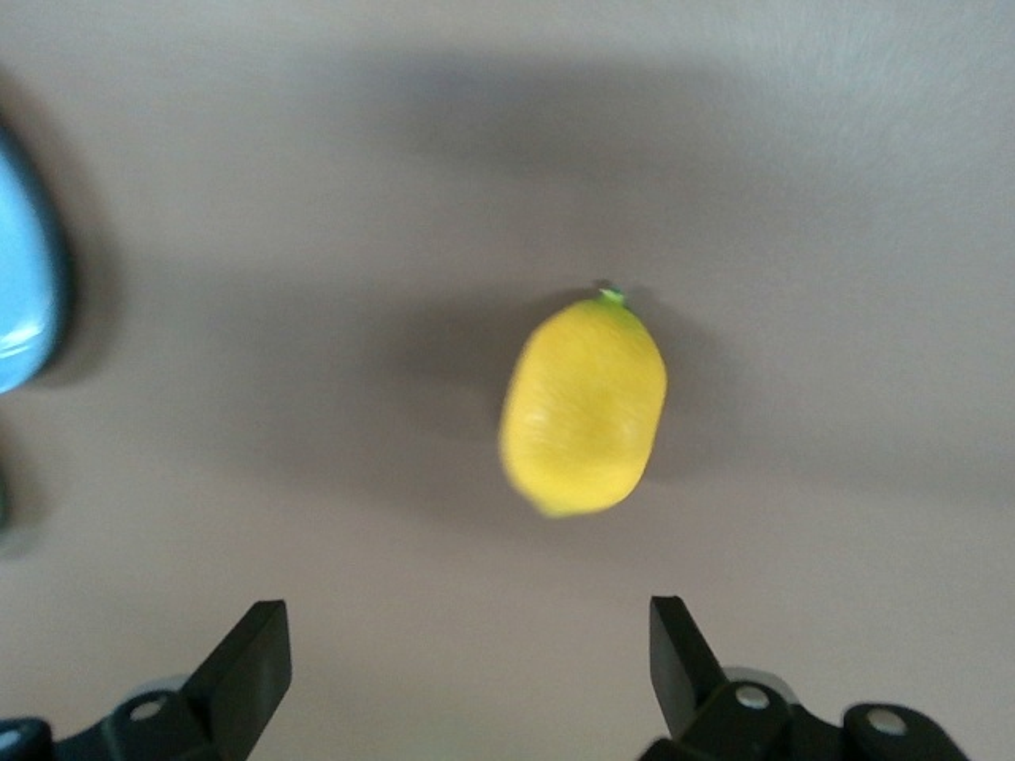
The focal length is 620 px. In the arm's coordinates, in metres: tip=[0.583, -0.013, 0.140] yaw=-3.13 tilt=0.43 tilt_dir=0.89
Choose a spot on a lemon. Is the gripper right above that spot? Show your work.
Lemon: at (582, 408)
Where the gripper would land: (545, 439)
Error right in the picture ≈ 0.014 m
Error up in the picture ≈ 0.014 m
Picture right, in the arm's axes = (cos(yaw), sin(yaw)) = (cos(-3.13), sin(-3.13)) = (-1.000, -0.012)
Picture up, in the arm's axes = (-sin(yaw), cos(yaw)) = (0.012, -1.000)
Move = error right × picture right + error up × picture up = 0.014 × (-1.000, -0.012) + 0.014 × (0.012, -1.000) = (-0.014, -0.014) m
Target = tip + move = (0.583, -0.013) + (-0.014, -0.014) = (0.569, -0.027) m
Length of the move = √((-0.014)² + (-0.014)²) = 0.01980 m
Lined up (within 0.02 m)? 0.01980 < 0.02, so yes
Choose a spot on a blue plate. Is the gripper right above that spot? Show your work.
Blue plate: at (22, 270)
Where the gripper would land: (545, 439)
Error right in the picture ≈ -0.304 m
Error up in the picture ≈ 0.041 m
Picture right, in the arm's axes = (cos(yaw), sin(yaw)) = (cos(-3.13), sin(-3.13)) = (-1.000, -0.012)
Picture up, in the arm's axes = (-sin(yaw), cos(yaw)) = (0.012, -1.000)
Move = error right × picture right + error up × picture up = -0.304 × (-1.000, -0.012) + 0.041 × (0.012, -1.000) = (0.304, -0.037) m
Target = tip + move = (0.583, -0.013) + (0.304, -0.037) = (0.887, -0.050) m
Length of the move = √(0.304² + (-0.037)²) = 0.306 m
Lined up (within 0.02 m)? 0.306 ≥ 0.02, so no
